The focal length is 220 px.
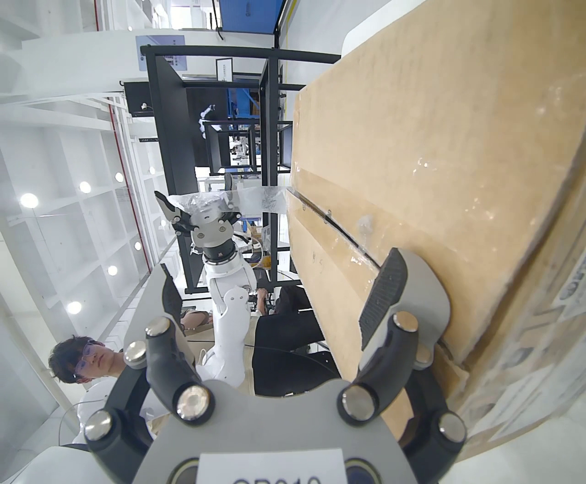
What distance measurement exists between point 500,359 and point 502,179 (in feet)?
0.175

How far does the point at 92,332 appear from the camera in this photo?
3.511 metres

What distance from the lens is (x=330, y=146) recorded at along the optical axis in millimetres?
165

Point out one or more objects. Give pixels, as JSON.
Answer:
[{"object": "printed label", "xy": [570, 288]}]

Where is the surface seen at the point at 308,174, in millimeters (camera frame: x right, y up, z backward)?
(23, 63, -225)

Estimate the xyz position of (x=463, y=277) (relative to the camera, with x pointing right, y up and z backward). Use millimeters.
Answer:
(57, -13, -69)

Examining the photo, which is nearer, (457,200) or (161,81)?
(457,200)

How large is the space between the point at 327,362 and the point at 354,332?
0.835 m

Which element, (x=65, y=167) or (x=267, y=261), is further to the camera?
(x=65, y=167)

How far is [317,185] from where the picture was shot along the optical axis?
0.652 feet

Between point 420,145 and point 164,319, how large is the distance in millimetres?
114

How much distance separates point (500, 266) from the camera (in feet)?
0.190

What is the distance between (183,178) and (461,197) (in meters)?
0.814

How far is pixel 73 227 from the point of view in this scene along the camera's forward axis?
3.473 metres

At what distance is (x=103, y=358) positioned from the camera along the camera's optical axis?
83.2 cm

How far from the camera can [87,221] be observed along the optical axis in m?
3.684

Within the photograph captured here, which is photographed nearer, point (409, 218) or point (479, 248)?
point (479, 248)

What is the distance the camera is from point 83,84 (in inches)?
96.87
